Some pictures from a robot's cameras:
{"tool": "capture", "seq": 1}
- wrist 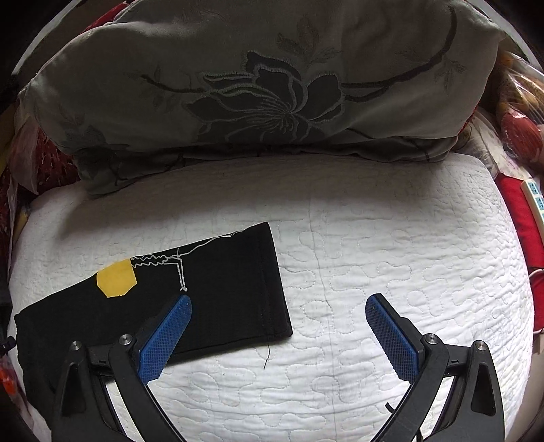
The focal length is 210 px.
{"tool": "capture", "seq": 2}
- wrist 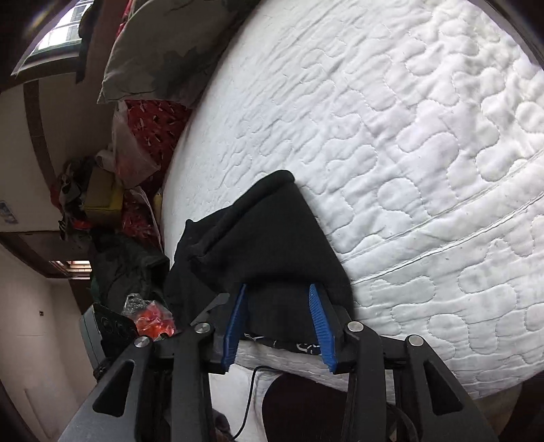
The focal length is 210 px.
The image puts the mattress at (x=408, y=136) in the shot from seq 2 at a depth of 80 mm.
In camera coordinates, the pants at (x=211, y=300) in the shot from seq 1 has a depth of 155 mm.
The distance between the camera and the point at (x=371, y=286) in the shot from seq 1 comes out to 163 mm.
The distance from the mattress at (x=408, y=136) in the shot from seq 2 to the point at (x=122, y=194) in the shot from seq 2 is 1123 mm.
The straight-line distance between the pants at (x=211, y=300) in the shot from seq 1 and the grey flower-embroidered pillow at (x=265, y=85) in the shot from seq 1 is 189 mm.
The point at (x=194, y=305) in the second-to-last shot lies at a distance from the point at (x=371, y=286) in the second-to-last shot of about 149 mm.
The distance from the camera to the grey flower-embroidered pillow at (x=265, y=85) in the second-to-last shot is 153 mm.
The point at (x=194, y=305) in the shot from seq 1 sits 154 mm from the camera.
